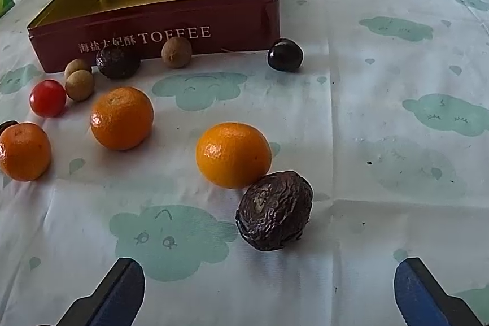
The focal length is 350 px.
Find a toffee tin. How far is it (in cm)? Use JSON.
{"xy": [181, 9], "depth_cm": 24.3}
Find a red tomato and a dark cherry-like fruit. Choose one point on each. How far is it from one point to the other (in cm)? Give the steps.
Red tomato: pixel (48, 98), depth ≈ 22.3 cm
Dark cherry-like fruit: pixel (285, 54), depth ≈ 24.2 cm
Offset in the image plane ≈ 18.3 cm
Depth offset = 24.2 − 22.3 = 1.9 cm
Total distance = √(offset in the image plane² + depth offset²) = √(18.3² + 1.9²) = 18.4 cm
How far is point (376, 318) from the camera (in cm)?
14.1
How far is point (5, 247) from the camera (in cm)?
16.3
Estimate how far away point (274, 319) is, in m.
0.144
